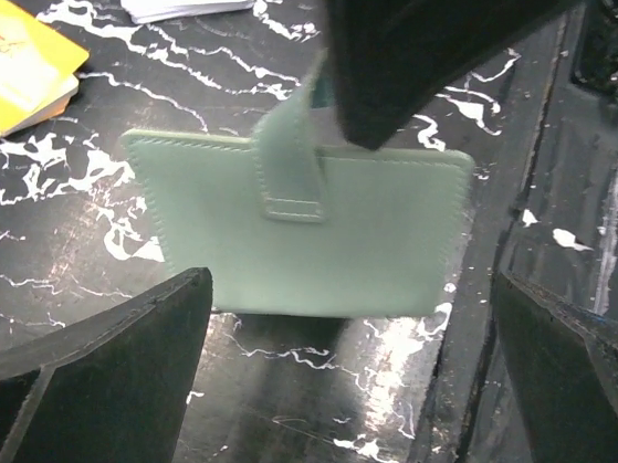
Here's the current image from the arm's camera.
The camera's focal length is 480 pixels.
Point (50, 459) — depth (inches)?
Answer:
3.0 in
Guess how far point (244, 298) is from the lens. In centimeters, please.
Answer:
18.4 cm
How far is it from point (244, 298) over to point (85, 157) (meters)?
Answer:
0.189 m
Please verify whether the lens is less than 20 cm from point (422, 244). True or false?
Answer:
True
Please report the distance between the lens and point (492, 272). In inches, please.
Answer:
12.3 in
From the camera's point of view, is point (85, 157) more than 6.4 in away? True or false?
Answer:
True
